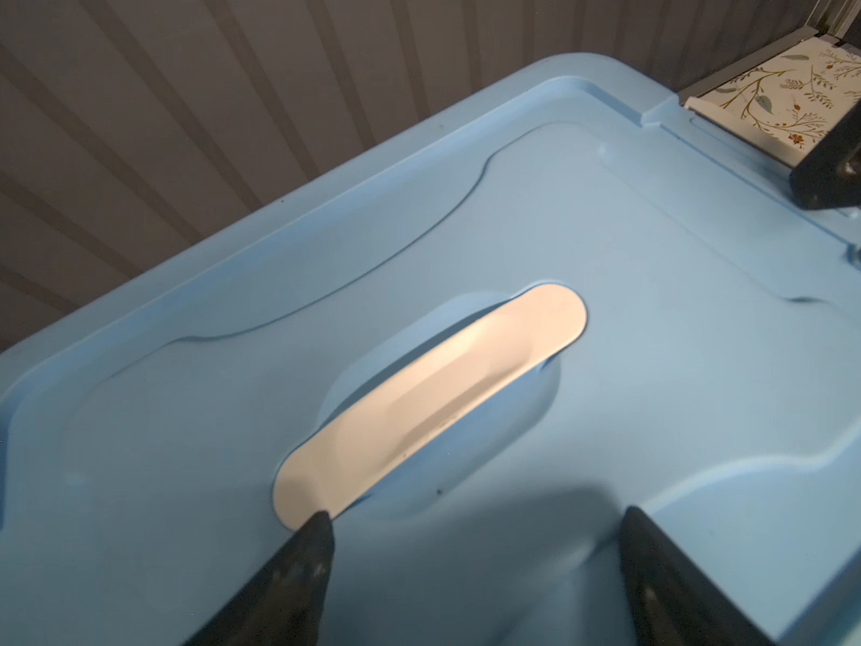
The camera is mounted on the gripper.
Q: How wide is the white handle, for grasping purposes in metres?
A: 0.024 m
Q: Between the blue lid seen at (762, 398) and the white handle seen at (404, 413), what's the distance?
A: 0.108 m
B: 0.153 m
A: A: 0.108 m
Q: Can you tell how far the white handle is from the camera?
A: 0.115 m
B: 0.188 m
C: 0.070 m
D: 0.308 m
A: A: 0.115 m
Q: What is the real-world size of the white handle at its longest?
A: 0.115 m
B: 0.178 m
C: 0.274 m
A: A: 0.115 m
